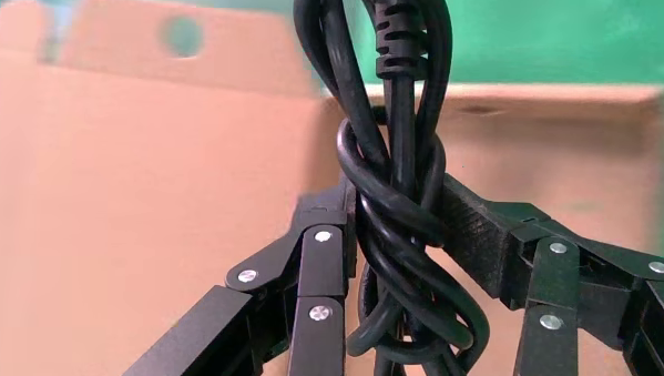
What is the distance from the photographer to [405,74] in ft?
0.421

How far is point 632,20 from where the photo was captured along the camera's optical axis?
21.1 cm

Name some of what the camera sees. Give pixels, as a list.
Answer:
- data cable [395, 180]

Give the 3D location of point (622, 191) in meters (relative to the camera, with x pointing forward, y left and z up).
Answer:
(0.211, -0.133, -0.002)

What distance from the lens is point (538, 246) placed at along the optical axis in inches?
4.44

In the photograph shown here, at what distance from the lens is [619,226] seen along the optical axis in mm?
212

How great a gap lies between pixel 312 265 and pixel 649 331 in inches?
2.88

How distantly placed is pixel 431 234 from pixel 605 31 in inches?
6.31

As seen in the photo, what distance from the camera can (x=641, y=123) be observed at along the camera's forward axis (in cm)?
20.7

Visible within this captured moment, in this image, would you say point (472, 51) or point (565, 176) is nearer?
point (565, 176)

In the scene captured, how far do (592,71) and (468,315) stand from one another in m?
0.152

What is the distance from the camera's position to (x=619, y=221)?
0.212 m

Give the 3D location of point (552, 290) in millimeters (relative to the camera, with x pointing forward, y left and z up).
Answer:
(97, -46, -21)

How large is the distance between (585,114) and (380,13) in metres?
0.145

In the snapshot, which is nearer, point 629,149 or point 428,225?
point 428,225

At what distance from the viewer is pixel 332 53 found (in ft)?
0.416

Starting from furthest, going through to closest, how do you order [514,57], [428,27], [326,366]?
[514,57]
[428,27]
[326,366]

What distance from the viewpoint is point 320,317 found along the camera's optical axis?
93 mm
